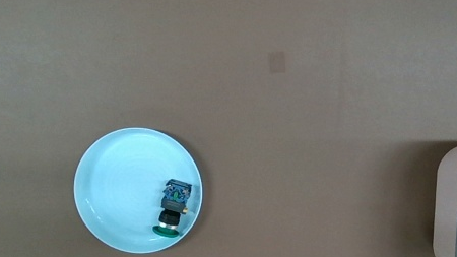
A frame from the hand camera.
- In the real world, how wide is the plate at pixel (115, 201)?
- about 0.184 metres
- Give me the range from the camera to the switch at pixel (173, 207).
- about 0.555 metres
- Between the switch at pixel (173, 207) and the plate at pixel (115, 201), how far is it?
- about 0.094 metres
